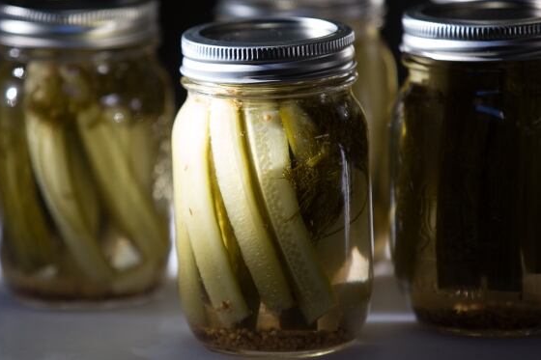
[request] Identify the larger of the pickled cucumber spear seen at x=201, y=221 and the jar rim seen at x=267, y=50.
[reply] The pickled cucumber spear
[request] will need to grip the pickled cucumber spear seen at x=201, y=221, how wide is it
[centimeters]
[reply] 1.6 centimetres
[request] How far is the jar rim seen at x=267, y=50 from me, looking through this camera, in centimeters?
[reply] 76.4 centimetres
